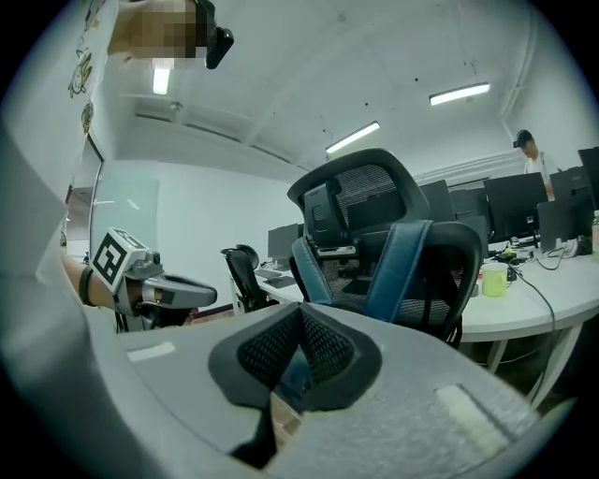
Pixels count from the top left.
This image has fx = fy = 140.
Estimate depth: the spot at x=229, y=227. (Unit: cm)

221.6

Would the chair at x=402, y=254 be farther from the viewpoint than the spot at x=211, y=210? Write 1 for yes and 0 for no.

0

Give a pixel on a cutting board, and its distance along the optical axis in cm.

Not visible.

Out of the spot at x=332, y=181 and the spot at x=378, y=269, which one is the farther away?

spot at x=332, y=181

